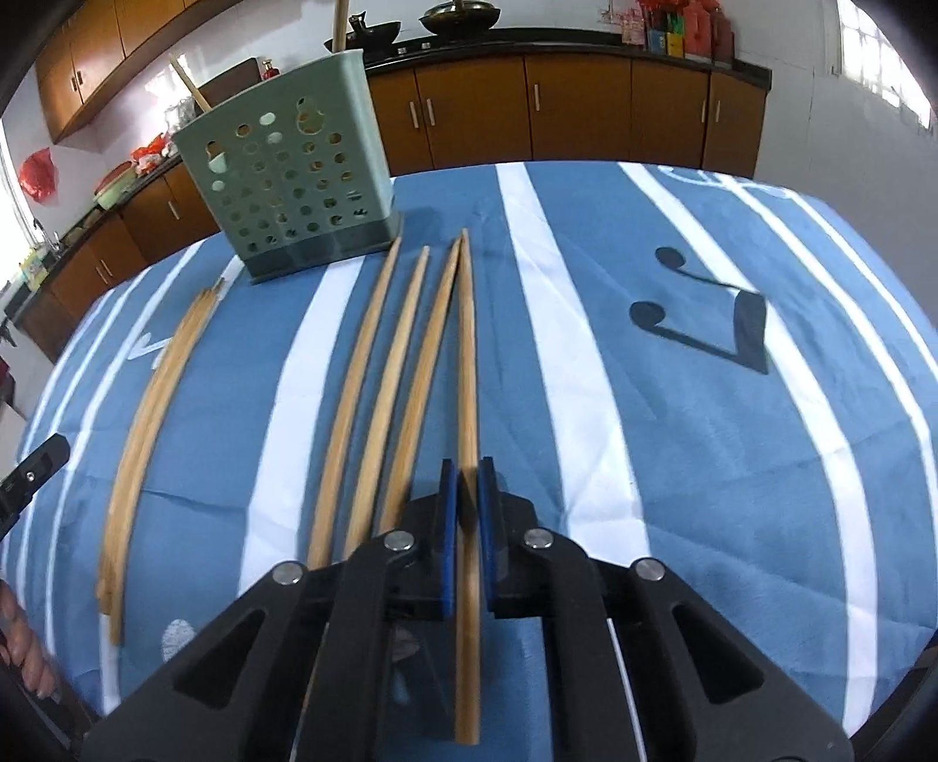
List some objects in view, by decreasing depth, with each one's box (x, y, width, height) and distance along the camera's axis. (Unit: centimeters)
- brown wooden cabinet: [416, 56, 116, 113], 102.4 cm
- brown wooden cabinet: [525, 53, 106, 108], 99.7 cm
- brown wooden cabinet: [369, 69, 64, 107], 95.1 cm
- green plastic basket: [174, 50, 226, 231], 17.8 cm

